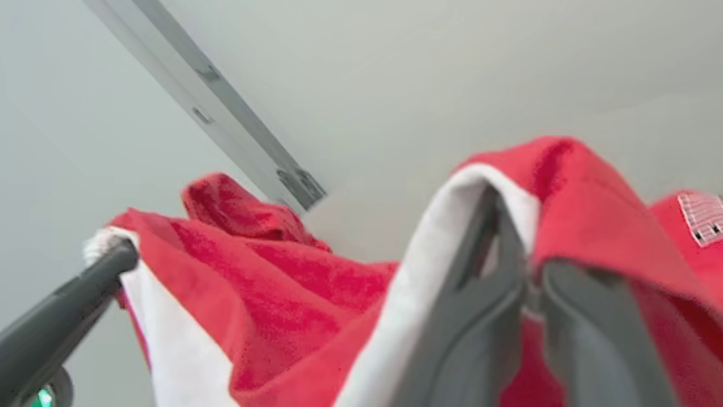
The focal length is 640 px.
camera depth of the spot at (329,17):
1.039 m
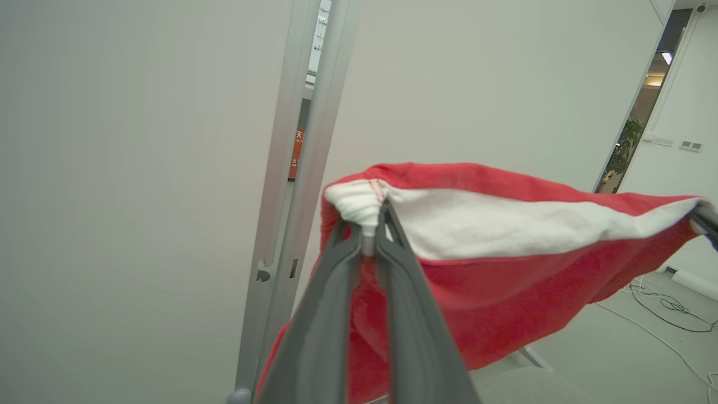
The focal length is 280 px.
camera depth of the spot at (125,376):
0.367 m
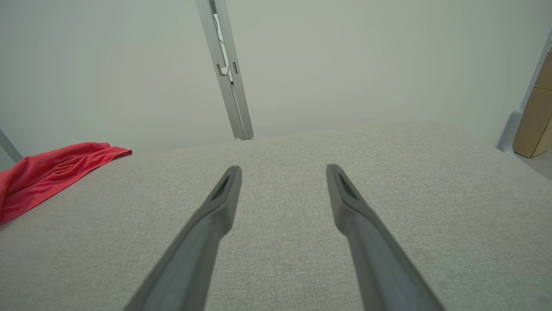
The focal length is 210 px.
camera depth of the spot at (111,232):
0.280 m
